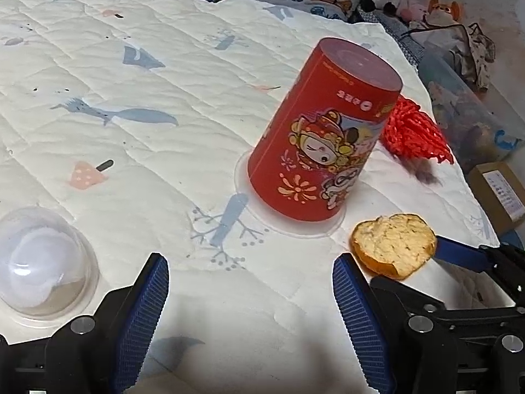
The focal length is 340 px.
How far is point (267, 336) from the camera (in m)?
0.176
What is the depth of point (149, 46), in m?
0.336
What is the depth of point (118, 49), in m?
0.318
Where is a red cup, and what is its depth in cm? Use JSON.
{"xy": [326, 131], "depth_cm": 18.1}
